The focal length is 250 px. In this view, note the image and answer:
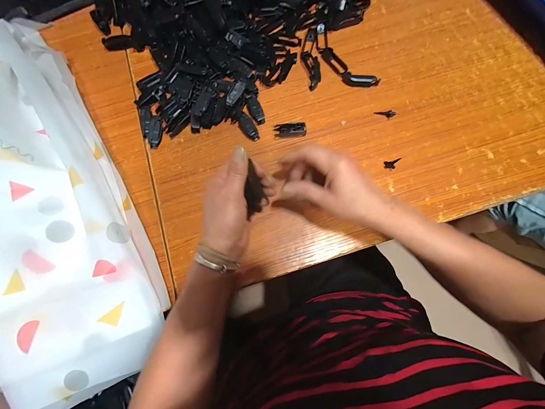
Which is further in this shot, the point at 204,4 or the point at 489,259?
the point at 204,4

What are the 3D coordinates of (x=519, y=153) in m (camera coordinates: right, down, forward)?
(0.363, -0.075, 0.371)

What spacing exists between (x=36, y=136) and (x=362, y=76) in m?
0.516

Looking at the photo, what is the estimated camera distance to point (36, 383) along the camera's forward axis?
31.3 centimetres

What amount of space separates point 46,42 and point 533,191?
81.0cm

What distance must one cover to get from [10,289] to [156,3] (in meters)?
0.459

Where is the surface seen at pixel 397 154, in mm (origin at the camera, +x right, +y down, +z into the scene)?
(188, -75, 379)

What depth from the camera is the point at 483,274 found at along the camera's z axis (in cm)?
26.7

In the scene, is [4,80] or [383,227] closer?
[383,227]

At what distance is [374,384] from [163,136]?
408mm

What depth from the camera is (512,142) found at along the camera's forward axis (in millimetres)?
375

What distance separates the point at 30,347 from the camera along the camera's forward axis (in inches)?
12.10

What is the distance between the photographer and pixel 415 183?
0.368 metres

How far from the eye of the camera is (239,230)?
0.284m

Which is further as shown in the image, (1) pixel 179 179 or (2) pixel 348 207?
(1) pixel 179 179

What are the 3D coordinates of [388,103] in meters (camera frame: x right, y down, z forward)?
(0.185, -0.161, 0.402)

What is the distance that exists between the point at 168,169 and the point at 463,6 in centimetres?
57.5

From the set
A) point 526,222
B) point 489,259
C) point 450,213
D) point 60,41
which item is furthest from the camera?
point 526,222

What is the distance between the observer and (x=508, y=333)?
0.958ft

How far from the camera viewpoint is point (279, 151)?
386mm

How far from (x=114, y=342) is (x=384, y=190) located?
1.372 ft

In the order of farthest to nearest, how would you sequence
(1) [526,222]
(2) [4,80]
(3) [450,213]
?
(1) [526,222], (2) [4,80], (3) [450,213]

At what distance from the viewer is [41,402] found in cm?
31.6
